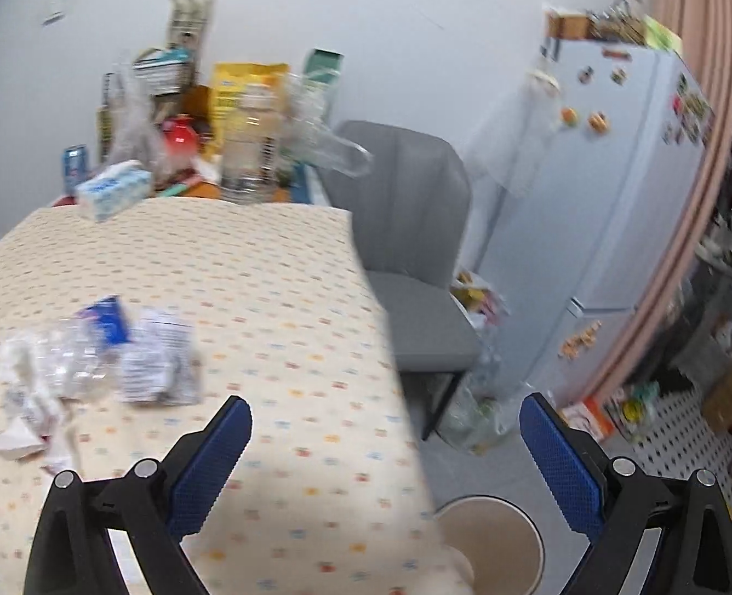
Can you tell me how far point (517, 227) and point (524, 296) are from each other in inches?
10.19

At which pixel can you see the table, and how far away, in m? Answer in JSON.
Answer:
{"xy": [275, 259], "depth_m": 0.442}

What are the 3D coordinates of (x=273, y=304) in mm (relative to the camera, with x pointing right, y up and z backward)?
(-102, -8, -362)

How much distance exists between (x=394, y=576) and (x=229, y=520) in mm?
109

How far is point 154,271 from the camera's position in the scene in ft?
1.199

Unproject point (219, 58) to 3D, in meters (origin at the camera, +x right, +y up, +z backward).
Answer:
(-0.449, 0.718, -0.755)

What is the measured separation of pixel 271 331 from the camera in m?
0.325

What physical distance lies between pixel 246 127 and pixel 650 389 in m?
1.940

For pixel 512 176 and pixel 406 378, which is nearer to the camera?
pixel 512 176

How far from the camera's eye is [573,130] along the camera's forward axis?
0.832 metres

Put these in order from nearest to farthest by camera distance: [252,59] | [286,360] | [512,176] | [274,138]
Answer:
[286,360] < [274,138] < [252,59] < [512,176]

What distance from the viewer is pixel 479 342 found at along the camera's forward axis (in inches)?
34.90

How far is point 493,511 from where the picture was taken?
1.705ft

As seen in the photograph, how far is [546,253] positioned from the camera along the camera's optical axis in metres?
1.007

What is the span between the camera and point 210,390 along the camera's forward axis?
0.822 feet

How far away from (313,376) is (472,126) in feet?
3.604

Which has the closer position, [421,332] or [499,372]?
[421,332]

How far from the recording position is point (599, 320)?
3.087 feet
